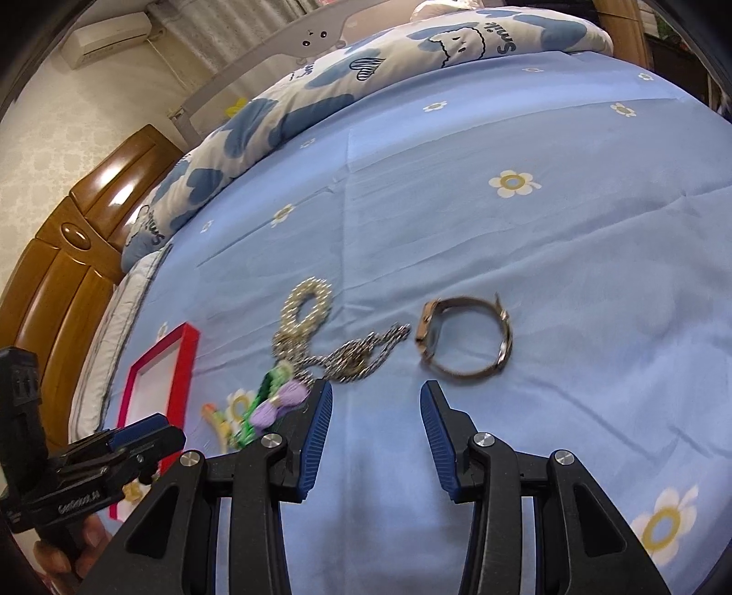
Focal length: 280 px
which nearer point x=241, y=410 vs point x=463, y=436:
point x=463, y=436
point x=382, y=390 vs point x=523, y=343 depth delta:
2.9 cm
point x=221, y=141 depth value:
64.8 cm
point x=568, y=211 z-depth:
18.4 cm
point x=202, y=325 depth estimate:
35.2 cm
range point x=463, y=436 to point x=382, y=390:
10.6 cm
